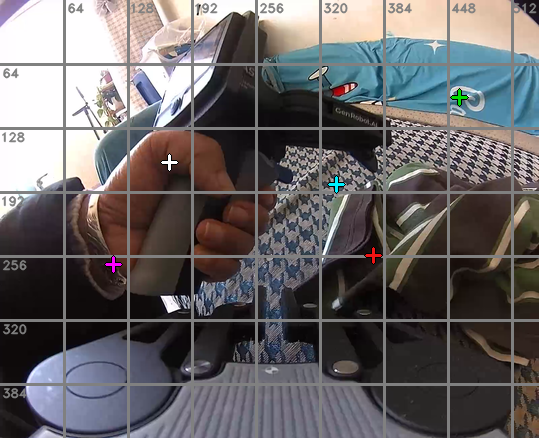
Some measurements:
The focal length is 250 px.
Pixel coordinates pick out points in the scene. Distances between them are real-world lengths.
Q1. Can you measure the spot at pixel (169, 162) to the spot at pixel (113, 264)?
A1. ~6 cm

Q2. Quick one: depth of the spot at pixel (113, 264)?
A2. Maybe 12 cm.

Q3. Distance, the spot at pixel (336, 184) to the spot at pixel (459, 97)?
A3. roughly 34 cm

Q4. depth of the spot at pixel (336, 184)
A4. 34 cm from the camera.

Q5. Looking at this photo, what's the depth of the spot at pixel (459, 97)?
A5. About 33 cm.

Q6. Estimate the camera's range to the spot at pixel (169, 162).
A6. About 12 cm from the camera.

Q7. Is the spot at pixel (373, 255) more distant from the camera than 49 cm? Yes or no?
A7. no

